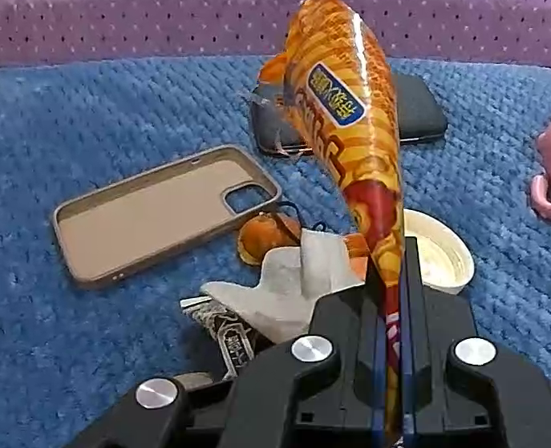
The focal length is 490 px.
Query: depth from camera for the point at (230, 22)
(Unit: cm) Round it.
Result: approx. 92 cm
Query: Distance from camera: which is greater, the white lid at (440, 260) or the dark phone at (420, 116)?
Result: the dark phone
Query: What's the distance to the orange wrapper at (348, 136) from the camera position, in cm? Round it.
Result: approx. 11 cm
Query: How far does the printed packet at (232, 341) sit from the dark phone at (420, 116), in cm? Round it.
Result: approx. 25 cm
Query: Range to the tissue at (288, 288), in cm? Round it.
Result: approx. 22 cm
